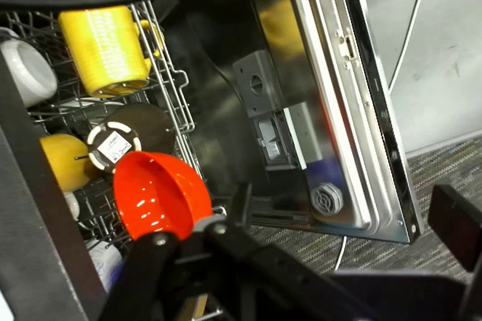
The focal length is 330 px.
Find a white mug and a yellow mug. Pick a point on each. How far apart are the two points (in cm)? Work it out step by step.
White mug: at (34, 76), depth ≈ 42.4 cm
Yellow mug: at (101, 32), depth ≈ 40.2 cm
Gap across the image ≈ 11.1 cm
Depth gap = 42.4 - 40.2 = 2.2 cm
Total distance = √(gap across the image² + depth gap²) = √(11.1² + 2.2²) = 11.3 cm
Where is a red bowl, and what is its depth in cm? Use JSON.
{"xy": [163, 202], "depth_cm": 39.6}
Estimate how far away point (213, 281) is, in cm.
11.4
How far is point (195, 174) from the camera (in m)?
0.367
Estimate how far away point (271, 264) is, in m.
0.088
